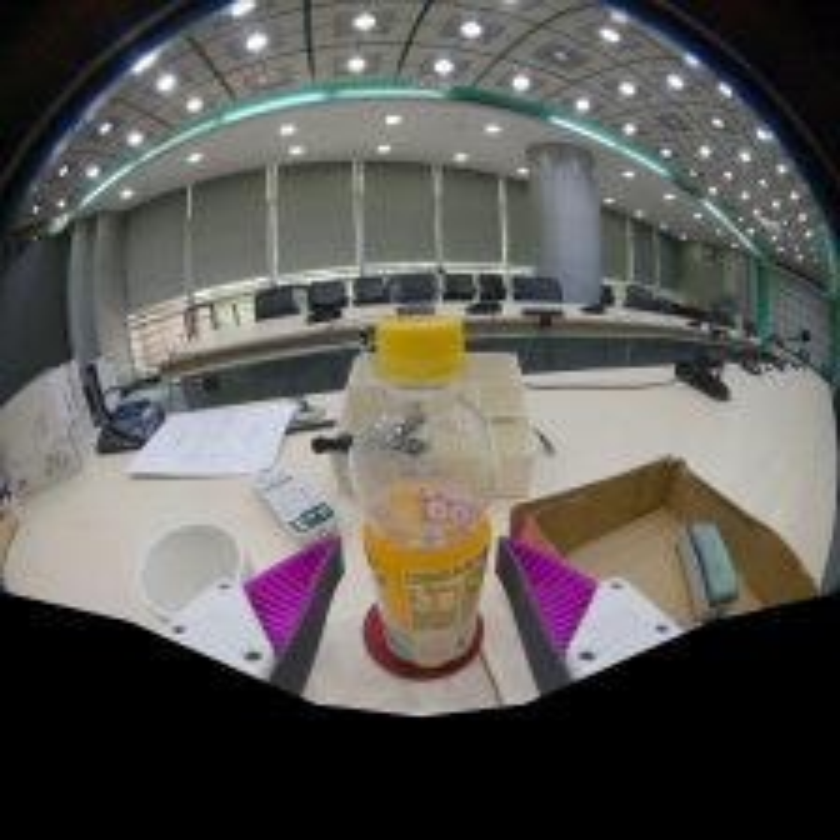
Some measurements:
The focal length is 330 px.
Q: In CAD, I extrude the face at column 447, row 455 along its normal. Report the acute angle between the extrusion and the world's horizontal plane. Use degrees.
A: 22
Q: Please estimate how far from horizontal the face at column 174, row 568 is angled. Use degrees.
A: 86
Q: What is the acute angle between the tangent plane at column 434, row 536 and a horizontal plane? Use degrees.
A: 89
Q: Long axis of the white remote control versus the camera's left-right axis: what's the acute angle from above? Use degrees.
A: 43
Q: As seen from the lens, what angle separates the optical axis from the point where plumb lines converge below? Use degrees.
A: 65
